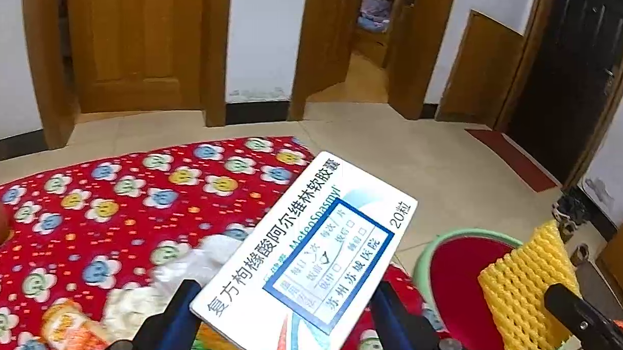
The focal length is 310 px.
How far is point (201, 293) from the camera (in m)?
0.104
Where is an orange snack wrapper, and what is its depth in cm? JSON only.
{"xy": [74, 334], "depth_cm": 18.4}
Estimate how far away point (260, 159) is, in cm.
42.1
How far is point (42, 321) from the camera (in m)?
0.200
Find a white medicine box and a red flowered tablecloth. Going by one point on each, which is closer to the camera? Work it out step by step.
White medicine box: pixel (307, 270), depth ≈ 10.7 cm
Red flowered tablecloth: pixel (90, 224), depth ≈ 29.4 cm
Compare the depths: 10.7 < 29.4
Answer: white medicine box
